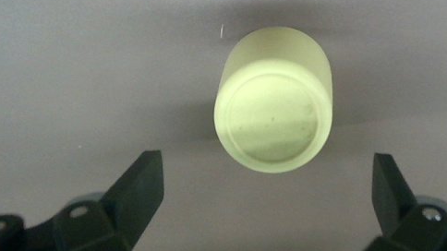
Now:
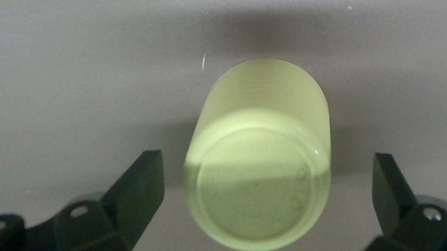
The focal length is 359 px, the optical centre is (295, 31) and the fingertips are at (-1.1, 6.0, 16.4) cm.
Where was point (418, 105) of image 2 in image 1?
[411, 67]
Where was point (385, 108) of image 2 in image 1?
[381, 72]
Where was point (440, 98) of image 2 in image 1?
[430, 59]
